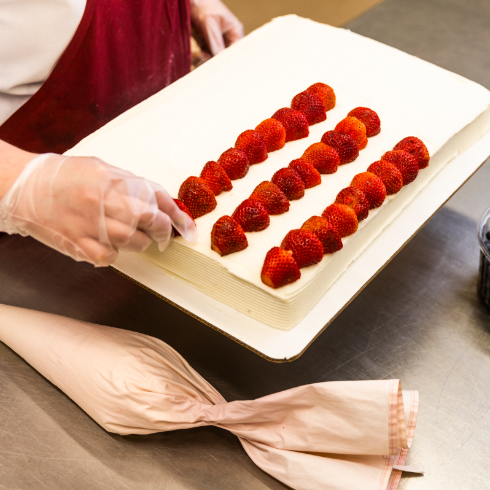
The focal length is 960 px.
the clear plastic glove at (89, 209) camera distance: 79.5 cm
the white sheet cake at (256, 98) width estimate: 26.3 cm
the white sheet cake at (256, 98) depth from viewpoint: 101.6 cm
